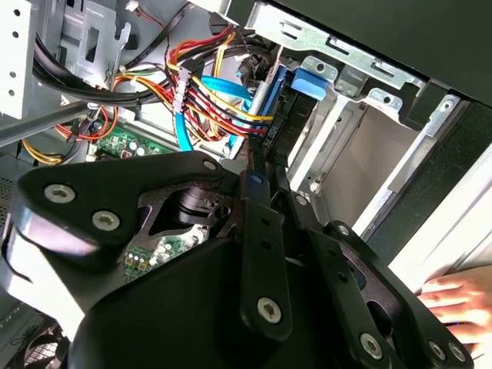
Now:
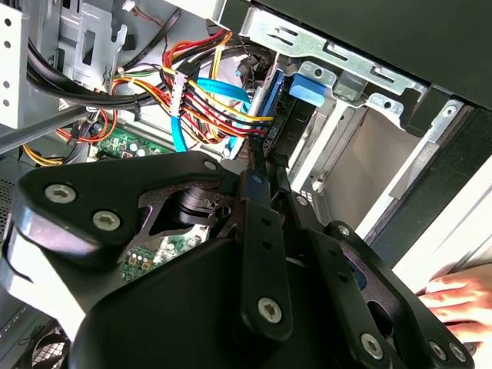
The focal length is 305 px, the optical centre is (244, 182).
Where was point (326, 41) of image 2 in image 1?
[329, 35]
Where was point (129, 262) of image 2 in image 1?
[125, 262]
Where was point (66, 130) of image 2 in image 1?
[66, 127]
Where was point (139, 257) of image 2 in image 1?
[135, 258]
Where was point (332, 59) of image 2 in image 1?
[334, 53]
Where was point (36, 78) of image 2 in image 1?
[40, 72]
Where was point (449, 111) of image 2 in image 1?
[446, 106]
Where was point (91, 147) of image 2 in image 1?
[91, 145]
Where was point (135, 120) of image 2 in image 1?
[135, 119]
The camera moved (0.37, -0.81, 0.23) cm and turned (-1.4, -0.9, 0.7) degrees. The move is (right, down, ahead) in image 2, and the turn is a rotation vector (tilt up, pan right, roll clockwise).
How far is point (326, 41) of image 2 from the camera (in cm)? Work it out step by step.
Match in image 1: (329, 35)
Lens distortion: small
With the camera's turn undone = (329, 35) rotated by (1.4, 0.9, -0.7) degrees = (333, 24)
Disparity in y = 24 − 41 = -17 px
Pixels from centre = 24 − 182 = -158 px
Depth = (focal length × move down − pixels from centre × move ahead) / disparity = (305 × (-0.81) − (-158) × 0.23) / (-17) = (-247.05 − (-36.34)) / (-17) = -210.71 / (-17) = 12.4 cm
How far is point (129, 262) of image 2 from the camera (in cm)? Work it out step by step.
Match in image 1: (125, 262)
Lens distortion: small
With the camera's turn undone = (125, 262) rotated by (1.4, 0.9, -0.7) degrees = (132, 255)
Disparity in y = 255 − 262 = -7 px, too small to triangulate
Depth ≈ 40.0 cm
